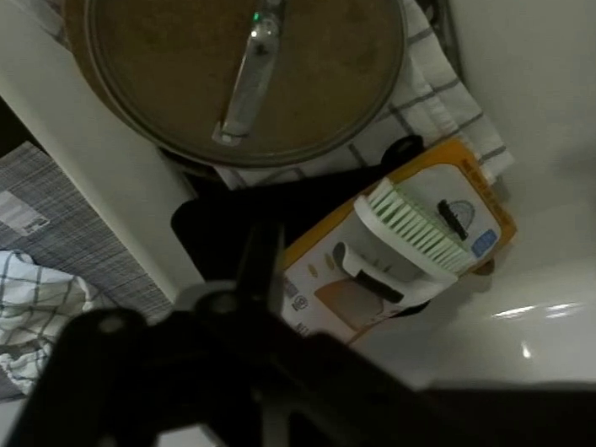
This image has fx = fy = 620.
pixel (505,52) depth:
38.4 cm
pixel (590,113) depth:
41.8 cm
pixel (470,261) depth:
42.3 cm
pixel (356,126) depth:
35.5 cm
pixel (405,54) depth:
32.8 cm
pixel (85,270) depth:
70.0 cm
viewer distance to pixel (411,95):
35.5 cm
3D distance between pixel (356,126) and pixel (405,54):
5.1 cm
